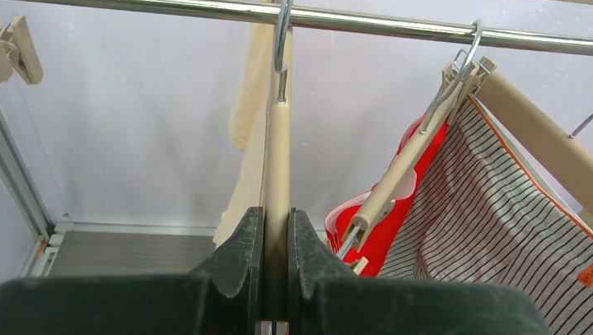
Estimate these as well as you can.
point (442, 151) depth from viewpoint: 38.6 cm
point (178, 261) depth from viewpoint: 67.2 cm
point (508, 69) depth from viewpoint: 56.6 cm
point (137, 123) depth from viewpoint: 55.7 cm
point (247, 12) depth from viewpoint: 19.6 cm
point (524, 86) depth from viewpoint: 58.8 cm
